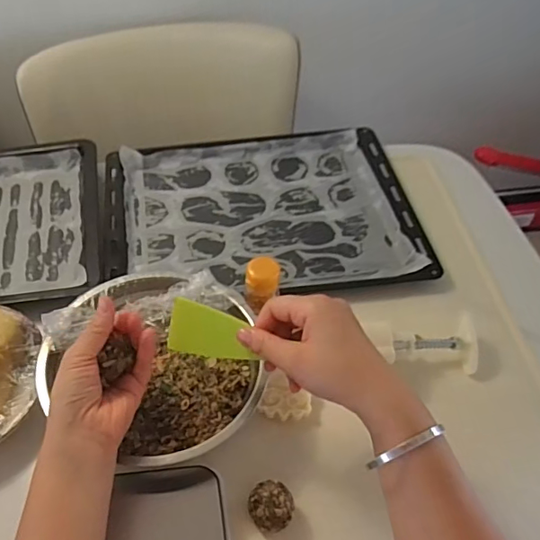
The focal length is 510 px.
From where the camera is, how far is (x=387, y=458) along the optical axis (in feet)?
1.165

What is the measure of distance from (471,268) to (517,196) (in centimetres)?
70.7

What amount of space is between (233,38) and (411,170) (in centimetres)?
34.7

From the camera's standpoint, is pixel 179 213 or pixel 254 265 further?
pixel 179 213

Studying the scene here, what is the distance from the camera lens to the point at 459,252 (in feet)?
2.233

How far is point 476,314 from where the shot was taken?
0.613m

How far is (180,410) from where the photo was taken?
17.55 inches

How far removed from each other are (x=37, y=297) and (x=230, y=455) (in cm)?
28.6

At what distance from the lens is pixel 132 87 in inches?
34.02

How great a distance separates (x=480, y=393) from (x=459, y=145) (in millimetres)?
1084

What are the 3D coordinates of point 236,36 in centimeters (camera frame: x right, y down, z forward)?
(-6.2, -35.3, 87.0)

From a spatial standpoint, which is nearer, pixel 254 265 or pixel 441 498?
pixel 441 498

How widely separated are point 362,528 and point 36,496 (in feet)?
0.895

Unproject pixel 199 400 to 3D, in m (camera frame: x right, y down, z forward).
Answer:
(-0.066, 0.121, 0.453)

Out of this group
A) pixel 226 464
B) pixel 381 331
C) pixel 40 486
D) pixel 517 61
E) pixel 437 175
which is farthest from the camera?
pixel 517 61

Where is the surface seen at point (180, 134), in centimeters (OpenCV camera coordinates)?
(-16.2, -22.5, 91.5)

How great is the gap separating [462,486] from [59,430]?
11.20 inches

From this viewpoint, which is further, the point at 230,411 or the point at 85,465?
the point at 230,411

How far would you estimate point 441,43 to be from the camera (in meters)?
1.473

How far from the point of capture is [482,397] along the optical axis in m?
0.541

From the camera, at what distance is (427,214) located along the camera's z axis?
29.15 inches

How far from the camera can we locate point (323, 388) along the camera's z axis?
1.217 ft

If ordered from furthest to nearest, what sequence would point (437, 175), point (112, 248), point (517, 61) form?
point (517, 61)
point (437, 175)
point (112, 248)
